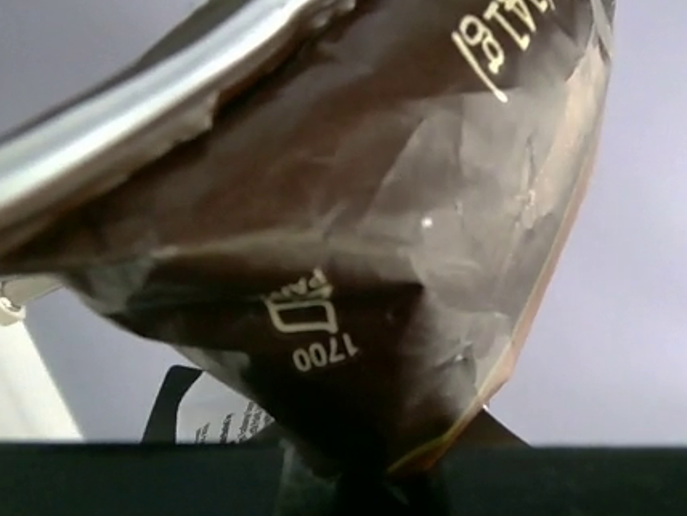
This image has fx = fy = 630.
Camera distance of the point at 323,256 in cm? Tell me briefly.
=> About 6.7 cm.
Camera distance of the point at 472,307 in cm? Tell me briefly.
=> About 7.8 cm.
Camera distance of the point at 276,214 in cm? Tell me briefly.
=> About 6.7 cm.
